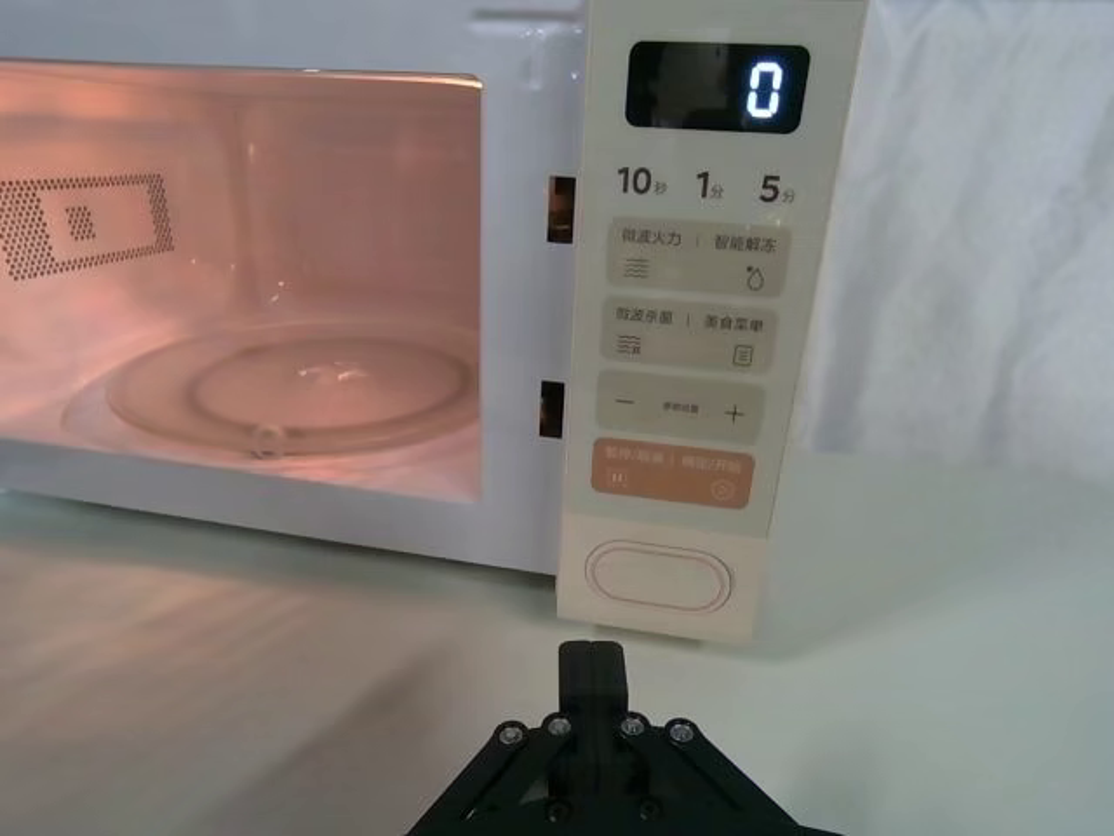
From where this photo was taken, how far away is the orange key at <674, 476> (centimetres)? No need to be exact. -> 25 cm
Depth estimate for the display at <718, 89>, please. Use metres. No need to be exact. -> 0.20 m
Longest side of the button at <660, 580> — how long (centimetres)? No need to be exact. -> 6 cm
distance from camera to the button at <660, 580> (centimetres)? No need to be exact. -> 27 cm
